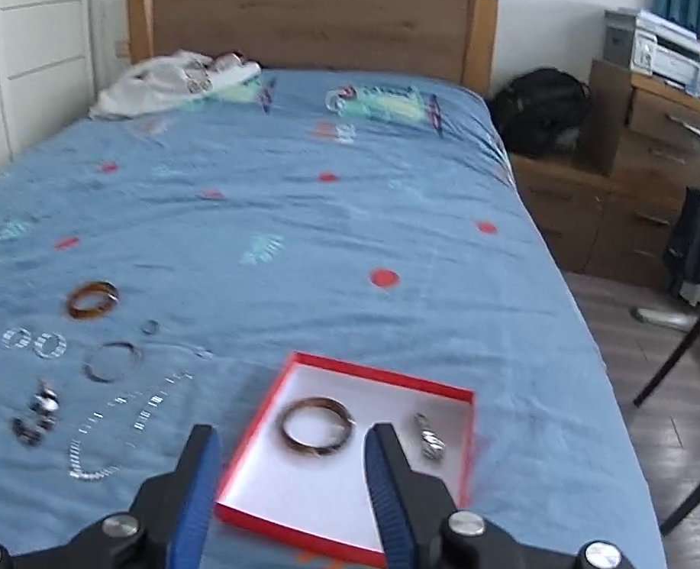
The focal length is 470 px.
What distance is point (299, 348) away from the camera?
0.56 meters

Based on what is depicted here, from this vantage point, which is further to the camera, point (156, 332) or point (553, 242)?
point (553, 242)

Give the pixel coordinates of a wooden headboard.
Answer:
(311, 21)

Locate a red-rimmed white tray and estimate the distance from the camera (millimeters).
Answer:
[467, 425], 460 millimeters

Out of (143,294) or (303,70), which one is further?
(303,70)

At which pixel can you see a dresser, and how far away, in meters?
[635,180], 1.548 meters

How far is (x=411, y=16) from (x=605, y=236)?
114.9 centimetres

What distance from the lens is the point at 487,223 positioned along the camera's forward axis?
93.1cm

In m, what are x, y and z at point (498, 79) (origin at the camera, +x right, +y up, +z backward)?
(0.641, 0.857, -1.775)

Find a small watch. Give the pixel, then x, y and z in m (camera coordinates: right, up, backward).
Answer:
(428, 437), at (0.083, -0.154, -0.460)

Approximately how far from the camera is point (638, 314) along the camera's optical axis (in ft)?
5.17

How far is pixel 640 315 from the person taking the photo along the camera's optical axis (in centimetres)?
157.5

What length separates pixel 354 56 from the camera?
174.9 centimetres

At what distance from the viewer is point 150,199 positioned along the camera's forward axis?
87.4 centimetres

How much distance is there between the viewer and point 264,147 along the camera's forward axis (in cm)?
116.0

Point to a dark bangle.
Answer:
(317,425)

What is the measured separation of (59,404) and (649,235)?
6.571 feet

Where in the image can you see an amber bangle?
(91,300)

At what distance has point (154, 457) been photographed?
0.41 meters

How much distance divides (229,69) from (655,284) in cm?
192.8

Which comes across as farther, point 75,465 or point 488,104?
point 488,104

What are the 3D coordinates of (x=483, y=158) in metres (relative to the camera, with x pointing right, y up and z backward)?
(0.400, 0.372, -1.320)

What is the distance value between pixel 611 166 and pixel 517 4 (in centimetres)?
74.8
